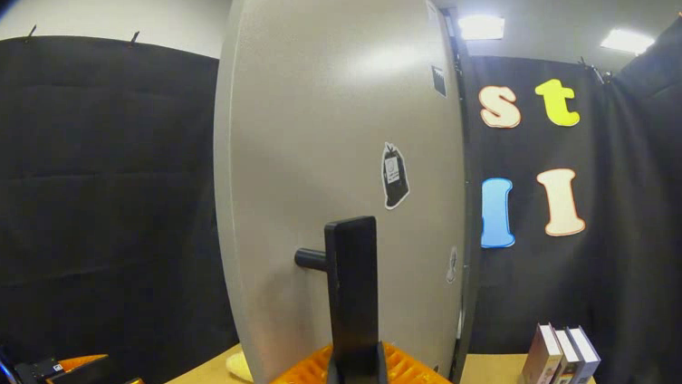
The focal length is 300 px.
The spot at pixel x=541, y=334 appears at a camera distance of 17.5 cm.
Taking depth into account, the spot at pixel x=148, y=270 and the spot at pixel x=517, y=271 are 67.5 cm apart.
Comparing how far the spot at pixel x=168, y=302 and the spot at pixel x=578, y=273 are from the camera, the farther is the spot at pixel x=168, y=302.
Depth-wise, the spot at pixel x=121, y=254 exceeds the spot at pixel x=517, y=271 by 7.9 cm.
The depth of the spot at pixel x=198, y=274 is 54.7 cm.
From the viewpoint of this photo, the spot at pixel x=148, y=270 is 47.4 cm away.
